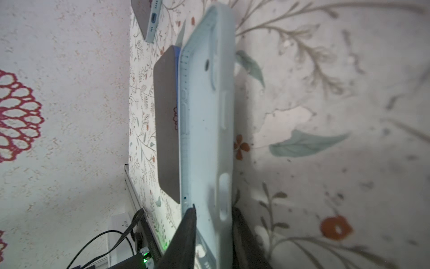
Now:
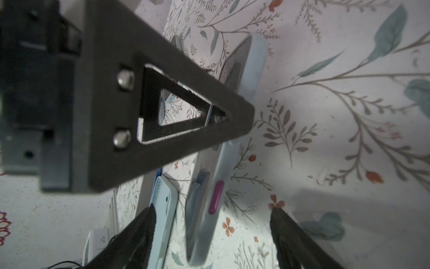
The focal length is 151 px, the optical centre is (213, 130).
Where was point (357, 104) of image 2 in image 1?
out of view
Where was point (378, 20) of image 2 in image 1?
out of view
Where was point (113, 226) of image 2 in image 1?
[134, 206]
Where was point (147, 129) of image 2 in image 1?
out of view
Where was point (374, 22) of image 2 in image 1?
out of view
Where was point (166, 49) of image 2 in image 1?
moved
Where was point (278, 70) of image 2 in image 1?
out of view
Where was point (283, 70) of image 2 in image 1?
out of view
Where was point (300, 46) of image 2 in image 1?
out of view
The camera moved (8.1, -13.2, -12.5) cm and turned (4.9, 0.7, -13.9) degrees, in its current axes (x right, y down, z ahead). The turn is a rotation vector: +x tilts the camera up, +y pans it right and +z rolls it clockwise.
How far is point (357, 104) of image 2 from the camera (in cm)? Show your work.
Match in image 1: out of view, so can't triangulate
Depth by eye ≈ 8.8 cm
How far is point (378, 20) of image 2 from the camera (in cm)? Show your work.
Match in image 1: out of view, so can't triangulate
Depth by eye ≈ 8.8 cm
